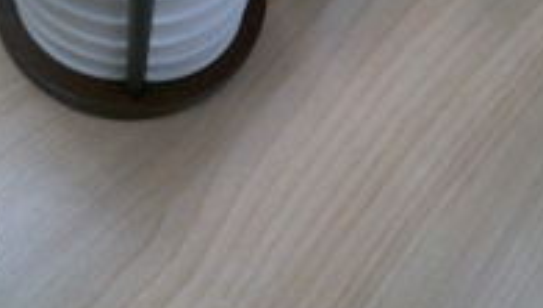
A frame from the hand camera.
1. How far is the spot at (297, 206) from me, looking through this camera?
approx. 22.8 centimetres
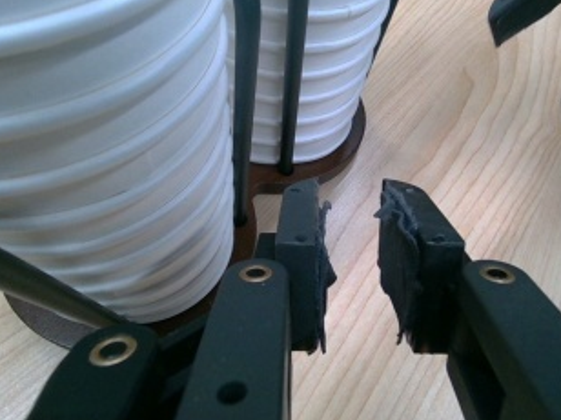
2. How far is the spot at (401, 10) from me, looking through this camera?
approx. 30.9 centimetres
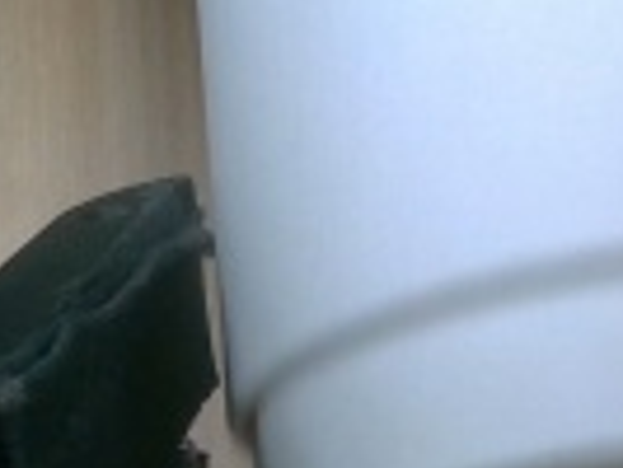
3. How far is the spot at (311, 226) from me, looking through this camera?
approx. 8.8 centimetres
